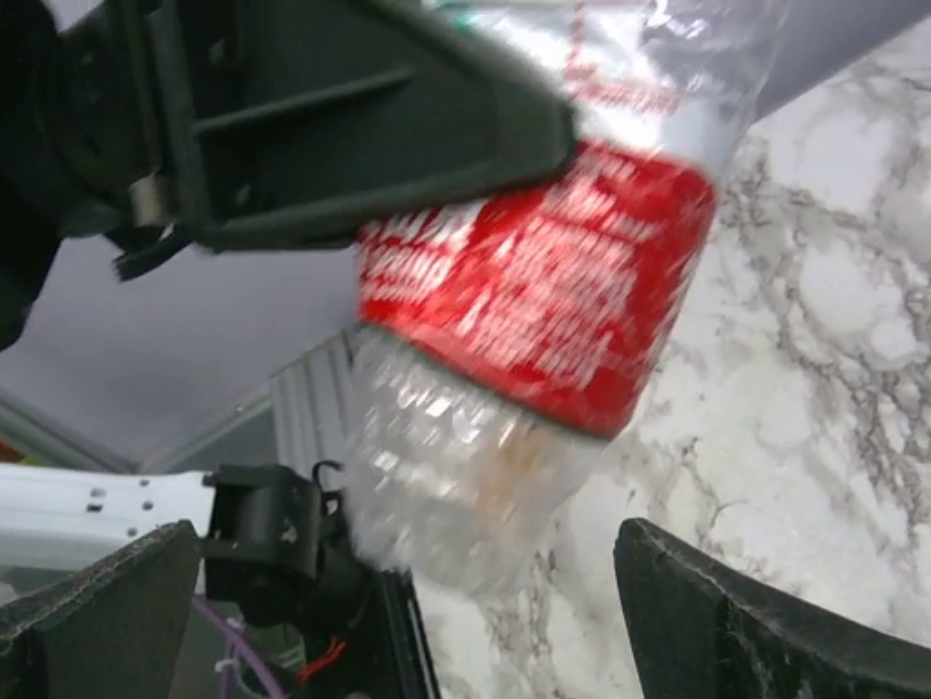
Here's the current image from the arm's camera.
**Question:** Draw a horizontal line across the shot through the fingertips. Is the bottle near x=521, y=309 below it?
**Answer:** no

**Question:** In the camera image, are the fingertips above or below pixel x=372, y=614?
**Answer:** above

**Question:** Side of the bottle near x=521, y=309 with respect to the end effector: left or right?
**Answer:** right

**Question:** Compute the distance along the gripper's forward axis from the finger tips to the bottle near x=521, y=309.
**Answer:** 2.2 cm

